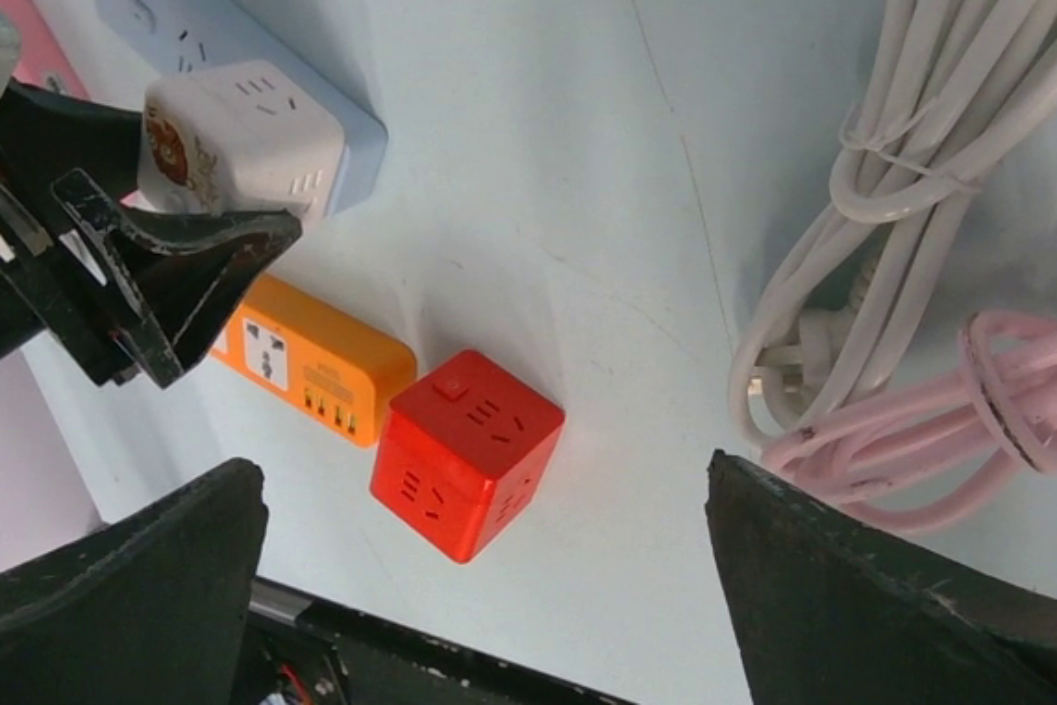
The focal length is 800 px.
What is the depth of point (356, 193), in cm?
35.9
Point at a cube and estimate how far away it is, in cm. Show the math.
Pixel: (241, 137)
Opposite edges: (143, 131), (347, 144)
Apparent span = sqrt((347 - 143)**2 + (144 - 131)**2) = 204 px
True span ~ 7.8 cm
Distance = focal length * true span / apparent span = 800 * 7.8 / 204 = 30.6 cm
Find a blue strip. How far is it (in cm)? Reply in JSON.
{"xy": [254, 37], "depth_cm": 35.3}
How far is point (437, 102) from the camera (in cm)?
32.5
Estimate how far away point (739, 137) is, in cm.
25.9
